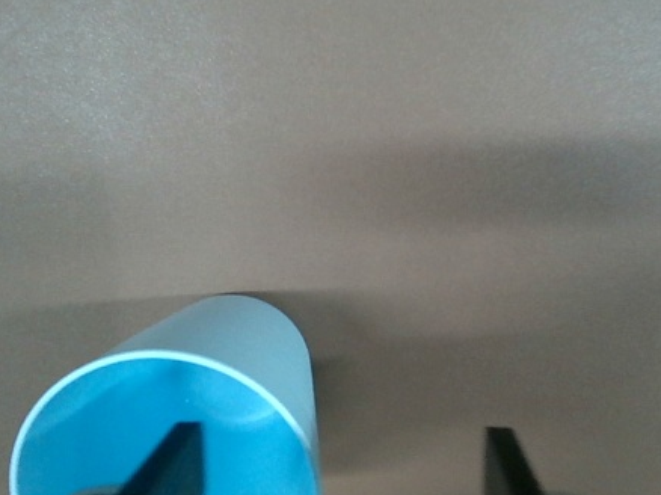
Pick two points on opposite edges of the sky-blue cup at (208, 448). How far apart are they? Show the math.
Real size ≈ 7.4 cm
Edge pixels: (14, 448), (316, 448)
Size in pixels = 316 − 14 = 302 px
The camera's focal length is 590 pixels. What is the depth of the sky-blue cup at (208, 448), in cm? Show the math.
Distance from the camera = focal length × real size / size in pixels = 590 × 7.4 / 302 = 14.5 cm
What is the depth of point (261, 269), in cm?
22.1
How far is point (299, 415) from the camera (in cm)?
14.9
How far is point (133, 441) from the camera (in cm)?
19.8
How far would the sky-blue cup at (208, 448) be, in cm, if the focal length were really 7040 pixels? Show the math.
Distance from the camera = focal length × real size / size in pixels = 7040 × 7.4 / 302 = 172.5 cm
